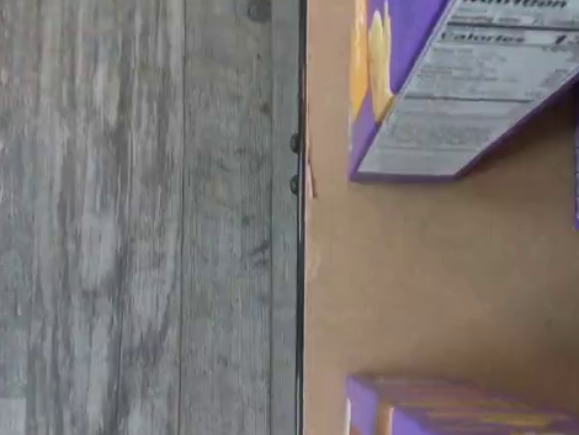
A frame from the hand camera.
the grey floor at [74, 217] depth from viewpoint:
40 centimetres
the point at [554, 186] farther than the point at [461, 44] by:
16 centimetres
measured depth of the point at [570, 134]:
33 centimetres
